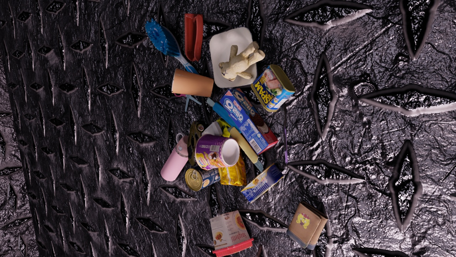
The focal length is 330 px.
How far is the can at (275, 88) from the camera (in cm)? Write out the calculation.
Edges: (286, 74), (259, 101)
Real span across the line of sight ≈ 10.2 cm
Apparent span = √((286 − 259)² + (101 − 74)²) = 38 px
Distance from the camera = focal length × real span / apparent span = 330 × 10.2 / 38 = 88.6 cm
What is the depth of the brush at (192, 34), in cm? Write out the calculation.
Edges: (193, 14), (193, 61)
Real span across the line of sight ≈ 14.9 cm
Apparent span = 61 − 14 = 47 px
Distance from the camera = focal length × real span / apparent span = 330 × 14.9 / 47 = 104.6 cm
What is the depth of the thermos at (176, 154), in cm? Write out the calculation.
Edges: (187, 136), (167, 180)
Real span across the line of sight ≈ 18.0 cm
Apparent span = √((187 − 167)² + (180 − 136)²) = 48 px
Distance from the camera = focal length × real span / apparent span = 330 × 18.0 / 48 = 123.8 cm
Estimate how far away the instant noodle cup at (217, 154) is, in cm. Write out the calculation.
Edges: (194, 152), (239, 152)
Real span across the line of sight ≈ 13.5 cm
Apparent span = 239 − 194 = 45 px
Distance from the camera = focal length × real span / apparent span = 330 × 13.5 / 45 = 99.0 cm
